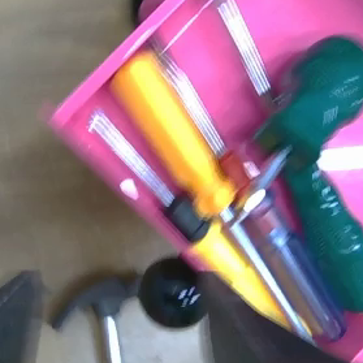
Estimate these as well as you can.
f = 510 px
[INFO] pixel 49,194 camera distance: 29.1 centimeters
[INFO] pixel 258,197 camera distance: 20.9 centimeters
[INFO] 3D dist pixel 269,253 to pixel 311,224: 2.2 centimeters
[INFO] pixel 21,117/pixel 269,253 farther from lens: pixel 21,117
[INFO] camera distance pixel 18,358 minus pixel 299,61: -8.5 centimeters
